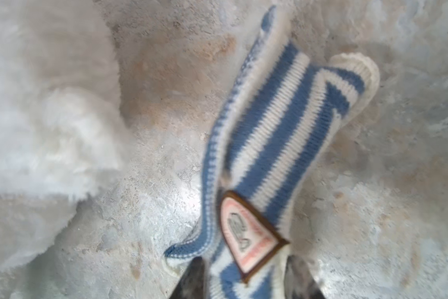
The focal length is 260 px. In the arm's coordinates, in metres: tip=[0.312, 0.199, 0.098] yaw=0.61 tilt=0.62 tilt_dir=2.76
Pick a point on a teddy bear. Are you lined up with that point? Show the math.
Teddy bear: pixel (2, 130)
Going straight down, the gripper lands at: (257, 245)
Offset right in the picture ~ -0.096 m
Offset up in the picture ~ 0.048 m
Picture right, in the arm's axes = (cos(yaw), sin(yaw)) = (cos(0.61), sin(0.61)) = (0.820, 0.573)
Picture up, in the arm's axes = (-sin(yaw), cos(yaw)) = (-0.573, 0.820)
Move = offset right * picture right + offset up * picture up = -0.096 * (0.820, 0.573) + 0.048 * (-0.573, 0.820) = (-0.106, -0.016) m
New position = tip + move = (0.312, 0.199) + (-0.106, -0.016) = (0.206, 0.183) m
Length of the move = sqrt((-0.106)**2 + (-0.016)**2) = 0.107 m
Lined up (within 0.02 m)? 0.107 >= 0.02, so no
